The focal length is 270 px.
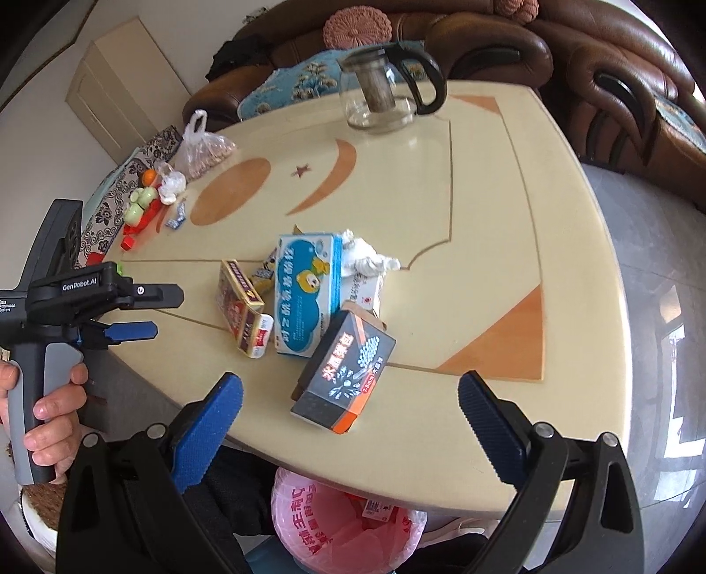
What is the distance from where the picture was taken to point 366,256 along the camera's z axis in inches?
9.44

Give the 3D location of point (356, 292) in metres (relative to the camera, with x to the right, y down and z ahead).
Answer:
(0.007, -0.005, 0.249)

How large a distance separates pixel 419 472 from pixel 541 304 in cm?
18.5

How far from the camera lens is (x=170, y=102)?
5.276ft

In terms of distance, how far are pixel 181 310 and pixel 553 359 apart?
1.537ft

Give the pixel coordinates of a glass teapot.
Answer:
(383, 97)

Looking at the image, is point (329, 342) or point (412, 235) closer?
point (329, 342)

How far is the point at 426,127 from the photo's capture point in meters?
0.38

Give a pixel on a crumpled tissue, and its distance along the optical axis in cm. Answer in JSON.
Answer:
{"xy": [366, 261], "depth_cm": 23.7}

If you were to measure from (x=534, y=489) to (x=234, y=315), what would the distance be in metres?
0.28

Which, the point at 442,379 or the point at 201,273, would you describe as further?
the point at 201,273

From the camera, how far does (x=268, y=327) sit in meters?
0.25

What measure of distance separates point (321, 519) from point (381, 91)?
0.81 m

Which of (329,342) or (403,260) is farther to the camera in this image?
(403,260)

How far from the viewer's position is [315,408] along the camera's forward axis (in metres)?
0.19

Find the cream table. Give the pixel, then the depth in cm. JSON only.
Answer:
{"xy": [507, 247], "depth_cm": 24.5}

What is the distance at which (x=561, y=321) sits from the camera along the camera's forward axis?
19.5cm

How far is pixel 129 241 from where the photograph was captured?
553 mm

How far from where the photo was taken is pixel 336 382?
19.8 cm

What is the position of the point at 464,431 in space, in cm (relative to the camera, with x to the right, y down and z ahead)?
(9.3, 10.8, 18.6)

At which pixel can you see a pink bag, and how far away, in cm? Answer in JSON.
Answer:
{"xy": [344, 526], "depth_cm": 43.3}
